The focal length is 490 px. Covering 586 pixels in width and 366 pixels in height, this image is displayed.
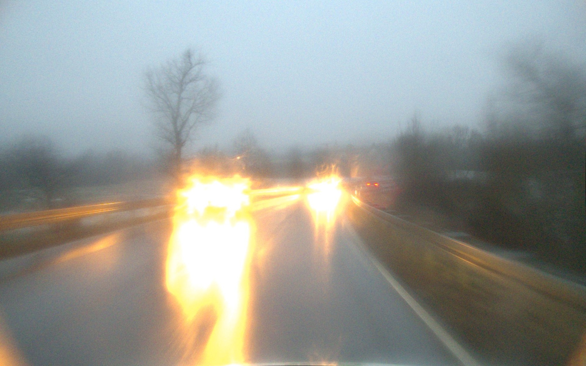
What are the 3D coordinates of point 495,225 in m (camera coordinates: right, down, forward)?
(5.61, 1.23, 13.99)

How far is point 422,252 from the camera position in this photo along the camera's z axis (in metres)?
11.0

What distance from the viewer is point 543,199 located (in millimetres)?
12564

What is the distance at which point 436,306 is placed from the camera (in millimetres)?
6401

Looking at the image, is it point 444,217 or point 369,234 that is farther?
point 444,217

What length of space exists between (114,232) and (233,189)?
6.60 meters

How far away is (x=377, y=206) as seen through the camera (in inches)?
689

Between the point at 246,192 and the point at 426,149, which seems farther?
the point at 426,149

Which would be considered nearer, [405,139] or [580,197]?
[580,197]

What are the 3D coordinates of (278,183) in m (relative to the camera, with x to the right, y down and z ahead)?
(-1.91, 0.34, 49.60)

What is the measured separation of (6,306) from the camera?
5.76 metres

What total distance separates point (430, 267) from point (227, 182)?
11.7 meters

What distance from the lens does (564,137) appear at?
10232mm

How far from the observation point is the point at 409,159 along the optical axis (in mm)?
38235

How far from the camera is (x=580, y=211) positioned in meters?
11.7

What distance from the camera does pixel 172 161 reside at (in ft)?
211

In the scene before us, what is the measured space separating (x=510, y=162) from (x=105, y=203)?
11.4 meters

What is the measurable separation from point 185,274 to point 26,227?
15.6 feet

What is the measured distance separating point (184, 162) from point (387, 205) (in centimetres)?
5342

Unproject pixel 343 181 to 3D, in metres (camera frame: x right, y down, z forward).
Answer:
(2.34, 0.08, 25.35)

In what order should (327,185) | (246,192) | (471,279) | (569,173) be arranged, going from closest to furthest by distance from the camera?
(471,279)
(569,173)
(246,192)
(327,185)

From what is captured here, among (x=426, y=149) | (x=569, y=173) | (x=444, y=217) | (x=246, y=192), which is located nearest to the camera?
(x=569, y=173)

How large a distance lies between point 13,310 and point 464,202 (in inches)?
596
